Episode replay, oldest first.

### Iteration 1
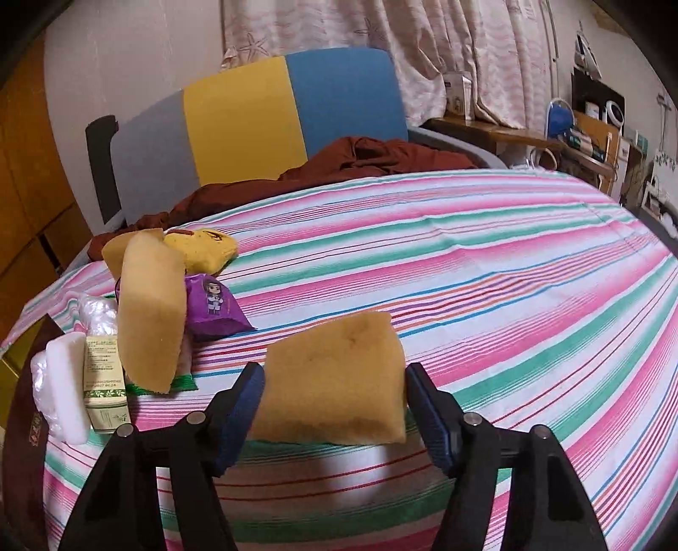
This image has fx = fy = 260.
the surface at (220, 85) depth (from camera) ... 23.7 in
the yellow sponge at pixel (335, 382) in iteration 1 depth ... 4.1 in
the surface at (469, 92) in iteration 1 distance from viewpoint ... 28.7 in

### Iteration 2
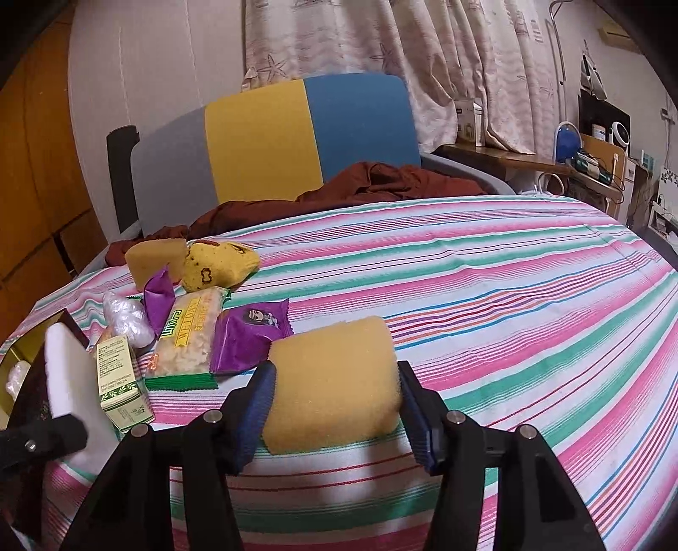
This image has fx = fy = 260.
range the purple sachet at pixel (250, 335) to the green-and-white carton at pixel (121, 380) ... 3.8 in
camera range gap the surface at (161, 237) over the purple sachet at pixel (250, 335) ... 12.8 in
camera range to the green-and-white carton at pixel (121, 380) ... 4.7 in
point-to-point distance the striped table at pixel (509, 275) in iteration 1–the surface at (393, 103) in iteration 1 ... 33.8 in
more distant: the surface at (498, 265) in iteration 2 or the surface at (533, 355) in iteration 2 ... The surface at (498, 265) in iteration 2
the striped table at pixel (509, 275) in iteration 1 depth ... 7.0 in
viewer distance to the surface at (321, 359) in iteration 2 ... 4.8 in
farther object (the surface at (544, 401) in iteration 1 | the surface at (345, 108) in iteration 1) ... The surface at (345, 108) in iteration 1
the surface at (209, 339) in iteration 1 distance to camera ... 6.8 in
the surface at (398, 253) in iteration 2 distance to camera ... 10.3 in
